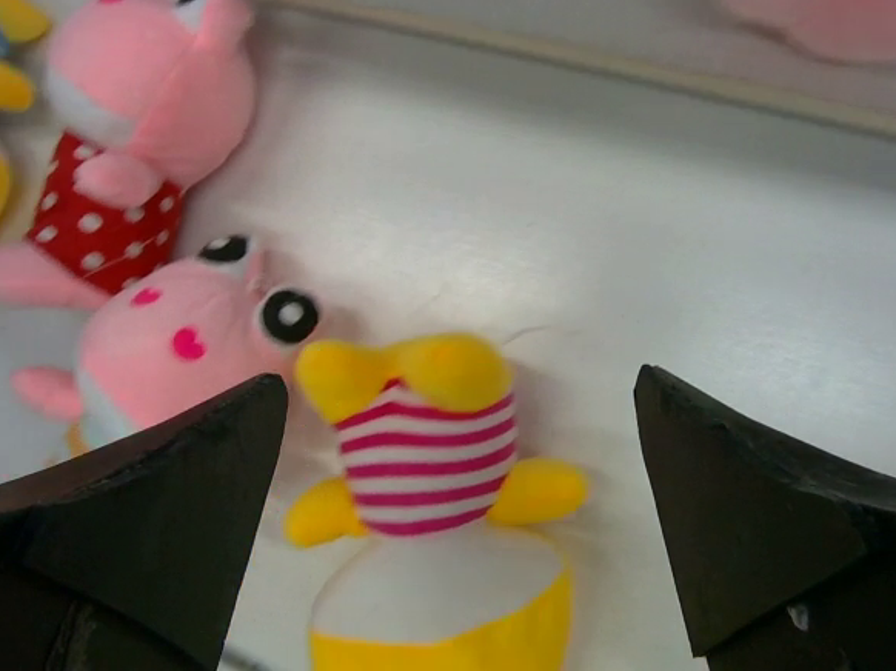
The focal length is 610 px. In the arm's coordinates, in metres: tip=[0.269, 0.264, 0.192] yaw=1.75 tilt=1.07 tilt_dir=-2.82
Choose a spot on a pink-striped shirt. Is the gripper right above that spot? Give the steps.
Pink-striped shirt: at (427, 467)
Spot straight below the gripper: (554, 399)
Offset right in the image ≈ -0.044 m
Offset up in the image ≈ -0.029 m
Image right, in the arm's axes = (cos(yaw), sin(yaw)) = (cos(1.75), sin(1.75)) = (-0.178, 0.984)
Image up, in the arm's axes = (-sin(yaw), cos(yaw)) = (-0.984, -0.178)
Move = offset right * image right + offset up * image up = -0.044 * (-0.178, 0.984) + (-0.029) * (-0.984, -0.178) = (0.036, -0.038) m
Goal = tip + move = (0.269, 0.264) + (0.036, -0.038) = (0.305, 0.226) m
Distance to move = sqrt(0.036^2 + (-0.038)^2) = 0.052 m
Lined up (within 0.02 m)? 0.052 >= 0.02, so no
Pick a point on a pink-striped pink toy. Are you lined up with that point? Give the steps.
Pink-striped pink toy: at (852, 0)
Spot straight below the gripper: (554, 399)
Offset right in the image ≈ 0.114 m
Offset up in the image ≈ 0.118 m
Image right, in the arm's axes = (cos(yaw), sin(yaw)) = (cos(1.75), sin(1.75)) = (-0.178, 0.984)
Image up, in the arm's axes = (-sin(yaw), cos(yaw)) = (-0.984, -0.178)
Move = offset right * image right + offset up * image up = 0.114 * (-0.178, 0.984) + 0.118 * (-0.984, -0.178) = (-0.136, 0.091) m
Goal = tip + move = (0.269, 0.264) + (-0.136, 0.091) = (0.133, 0.355) m
Distance to move = sqrt((-0.136)^2 + 0.091^2) = 0.164 m
Lined up (within 0.02 m)? 0.164 >= 0.02, so no
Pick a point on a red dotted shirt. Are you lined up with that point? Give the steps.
Red dotted shirt: at (110, 247)
Spot straight below the gripper: (554, 399)
Offset right in the image ≈ -0.210 m
Offset up in the image ≈ 0.077 m
Image right, in the arm's axes = (cos(yaw), sin(yaw)) = (cos(1.75), sin(1.75)) = (-0.178, 0.984)
Image up, in the arm's axes = (-sin(yaw), cos(yaw)) = (-0.984, -0.178)
Move = offset right * image right + offset up * image up = -0.210 * (-0.178, 0.984) + 0.077 * (-0.984, -0.178) = (-0.038, -0.220) m
Goal = tip + move = (0.269, 0.264) + (-0.038, -0.220) = (0.231, 0.044) m
Distance to move = sqrt((-0.038)^2 + (-0.220)^2) = 0.223 m
Lined up (within 0.02 m)? 0.223 >= 0.02, so no
